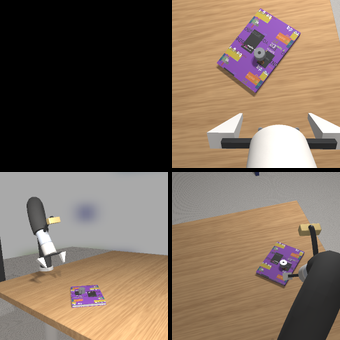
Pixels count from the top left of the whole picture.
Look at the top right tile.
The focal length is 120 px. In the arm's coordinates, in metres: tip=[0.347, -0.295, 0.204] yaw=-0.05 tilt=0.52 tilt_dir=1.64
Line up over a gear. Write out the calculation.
Gear: pixel (260, 56)
Spot straight below the gripper: (275, 110)
Offset right in the picture ~ -0.030 m
Offset up in the picture ~ 0.121 m
Picture right, in the arm's axes = (cos(yaw), sin(yaw)) = (cos(-0.05), sin(-0.05)) = (0.999, -0.050)
Picture up, in the arm's axes = (-sin(yaw), cos(yaw)) = (0.050, 0.999)
Move = offset right * picture right + offset up * picture up = -0.030 * (0.999, -0.050) + 0.121 * (0.050, 0.999) = (-0.024, 0.122) m
New position = tip + move = (0.347, -0.295) + (-0.024, 0.122) = (0.323, -0.173) m
Length of the move = sqrt((-0.024)**2 + 0.122**2) = 0.124 m
Lined up already (within 0.02 m)? 0.124 >= 0.02, so no
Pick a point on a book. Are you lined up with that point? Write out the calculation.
Book: pixel (253, 38)
Spot straight below the gripper: (275, 110)
Offset right in the picture ~ -0.051 m
Offset up in the picture ~ 0.177 m
Picture right, in the arm's axes = (cos(yaw), sin(yaw)) = (cos(-0.05), sin(-0.05)) = (0.999, -0.050)
Picture up, in the arm's axes = (-sin(yaw), cos(yaw)) = (0.050, 0.999)
Move = offset right * picture right + offset up * picture up = -0.051 * (0.999, -0.050) + 0.177 * (0.050, 0.999) = (-0.042, 0.179) m
New position = tip + move = (0.347, -0.295) + (-0.042, 0.179) = (0.305, -0.116) m
Length of the move = sqrt((-0.042)**2 + 0.179**2) = 0.184 m
Lined up (within 0.02 m)? 0.184 >= 0.02, so no
